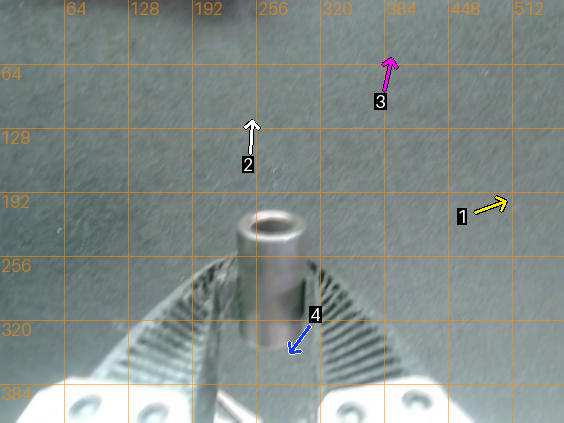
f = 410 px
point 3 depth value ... 24 cm
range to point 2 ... 23 cm
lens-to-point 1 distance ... 25 cm
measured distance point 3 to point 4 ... 18 cm
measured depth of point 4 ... 22 cm
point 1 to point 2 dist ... 16 cm
